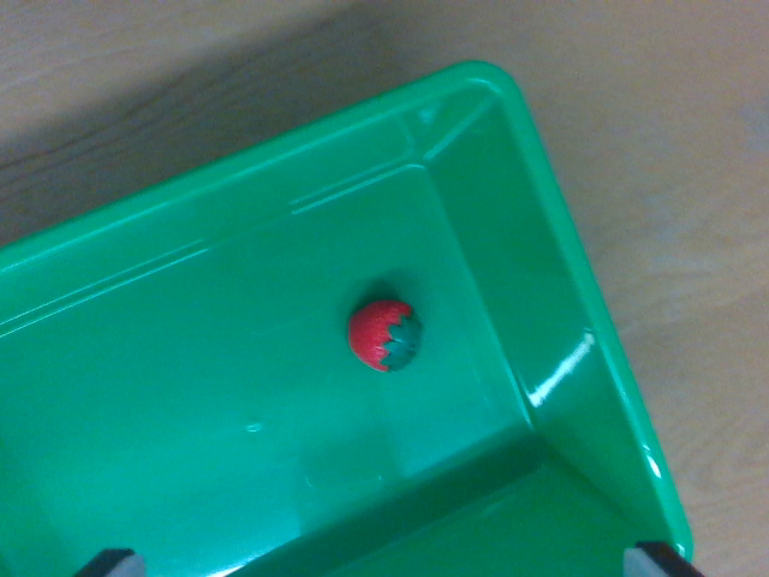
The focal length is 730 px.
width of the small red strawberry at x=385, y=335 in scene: 2.9 centimeters
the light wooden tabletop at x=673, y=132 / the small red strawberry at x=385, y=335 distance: 14.9 centimeters
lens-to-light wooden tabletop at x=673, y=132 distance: 31.1 centimeters
